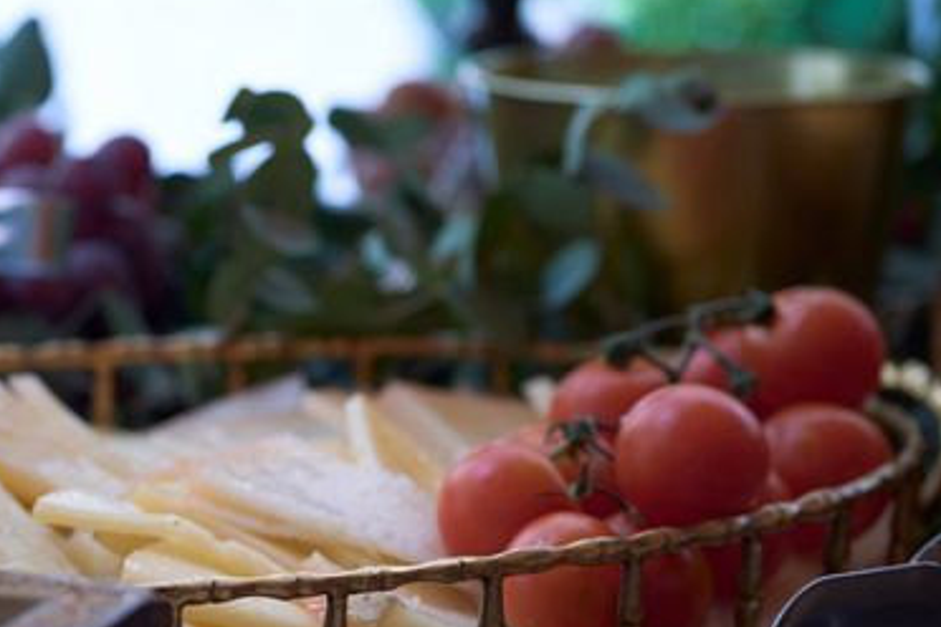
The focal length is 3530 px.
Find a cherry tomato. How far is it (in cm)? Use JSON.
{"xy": [825, 461], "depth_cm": 97.5}
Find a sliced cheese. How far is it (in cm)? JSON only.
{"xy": [319, 501], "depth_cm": 93.2}
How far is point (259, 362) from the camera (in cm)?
115.3
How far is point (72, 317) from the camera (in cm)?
120.3
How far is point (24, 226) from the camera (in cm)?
114.1
